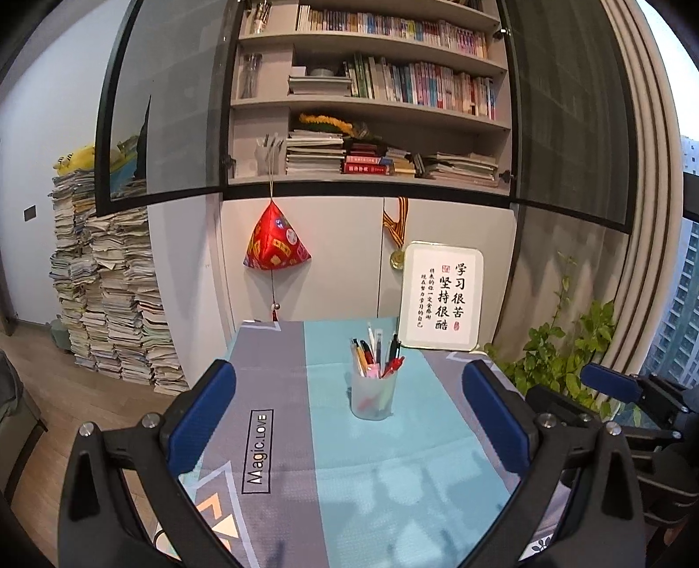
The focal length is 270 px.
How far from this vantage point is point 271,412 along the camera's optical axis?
403mm

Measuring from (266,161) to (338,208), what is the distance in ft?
0.913

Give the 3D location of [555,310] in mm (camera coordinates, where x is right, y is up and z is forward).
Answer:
(728, -95, 755)

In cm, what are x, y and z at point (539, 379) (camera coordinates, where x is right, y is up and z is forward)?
(54.5, -27.6, 60.6)

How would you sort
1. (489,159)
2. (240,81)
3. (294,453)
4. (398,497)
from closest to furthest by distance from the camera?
(398,497)
(294,453)
(240,81)
(489,159)

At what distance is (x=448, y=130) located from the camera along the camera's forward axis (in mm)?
1002

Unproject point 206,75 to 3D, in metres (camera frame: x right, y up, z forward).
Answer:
(-0.425, 0.613, 0.539)

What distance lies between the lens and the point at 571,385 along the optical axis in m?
0.535

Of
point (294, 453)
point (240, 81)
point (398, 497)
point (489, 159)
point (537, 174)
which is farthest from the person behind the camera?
point (489, 159)

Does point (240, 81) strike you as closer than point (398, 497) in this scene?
No

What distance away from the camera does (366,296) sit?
92.5cm

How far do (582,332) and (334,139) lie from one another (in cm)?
100.7

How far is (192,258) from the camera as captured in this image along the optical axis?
0.749 meters

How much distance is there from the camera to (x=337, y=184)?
80.6cm

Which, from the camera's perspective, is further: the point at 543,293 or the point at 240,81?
the point at 543,293

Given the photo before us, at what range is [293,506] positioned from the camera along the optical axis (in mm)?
247

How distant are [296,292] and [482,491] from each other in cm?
77.4

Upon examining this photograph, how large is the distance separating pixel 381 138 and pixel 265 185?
0.458 meters

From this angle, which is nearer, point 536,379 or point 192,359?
point 536,379

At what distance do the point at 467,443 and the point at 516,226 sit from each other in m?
0.858

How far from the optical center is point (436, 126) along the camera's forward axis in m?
0.965

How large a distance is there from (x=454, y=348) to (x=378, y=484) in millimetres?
374

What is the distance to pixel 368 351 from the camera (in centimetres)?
41.7
